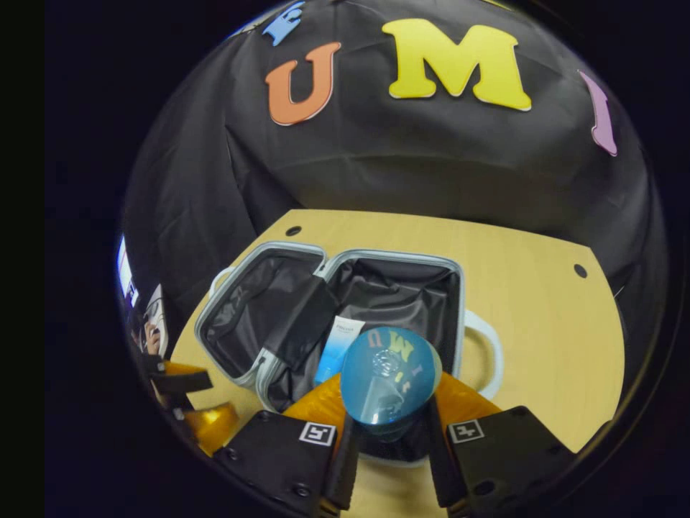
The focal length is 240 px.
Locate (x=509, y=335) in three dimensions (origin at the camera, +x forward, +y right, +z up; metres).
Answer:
(0.272, 0.256, -0.142)

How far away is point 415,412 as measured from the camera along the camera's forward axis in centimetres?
7.4

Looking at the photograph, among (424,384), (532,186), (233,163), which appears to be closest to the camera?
(424,384)

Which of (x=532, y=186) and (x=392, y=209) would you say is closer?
(x=532, y=186)

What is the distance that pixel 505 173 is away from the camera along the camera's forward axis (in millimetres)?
433

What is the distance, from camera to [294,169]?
2.403 feet

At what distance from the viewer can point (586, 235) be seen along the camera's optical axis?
0.384 m

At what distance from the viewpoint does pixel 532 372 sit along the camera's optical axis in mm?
209

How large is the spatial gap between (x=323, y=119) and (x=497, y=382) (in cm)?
78.6

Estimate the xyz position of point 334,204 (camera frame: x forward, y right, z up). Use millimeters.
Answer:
(770, -41, 212)

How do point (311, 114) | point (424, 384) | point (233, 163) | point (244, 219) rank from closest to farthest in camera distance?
1. point (424, 384)
2. point (311, 114)
3. point (233, 163)
4. point (244, 219)

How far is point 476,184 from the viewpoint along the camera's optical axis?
49.5 centimetres

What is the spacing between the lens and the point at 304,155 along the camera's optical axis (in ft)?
2.200

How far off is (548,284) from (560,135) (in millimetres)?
425

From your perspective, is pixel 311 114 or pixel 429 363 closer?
pixel 429 363

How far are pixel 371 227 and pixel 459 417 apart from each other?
0.570 meters

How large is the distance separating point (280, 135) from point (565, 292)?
3.102ft

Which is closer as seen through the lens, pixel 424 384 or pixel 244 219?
pixel 424 384

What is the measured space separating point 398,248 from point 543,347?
387mm

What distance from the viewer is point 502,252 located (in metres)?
0.420

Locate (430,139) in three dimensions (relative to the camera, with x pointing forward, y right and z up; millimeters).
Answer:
(470, 199, 345)

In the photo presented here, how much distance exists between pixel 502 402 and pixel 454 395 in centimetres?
24.1

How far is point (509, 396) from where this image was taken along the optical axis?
19.7cm
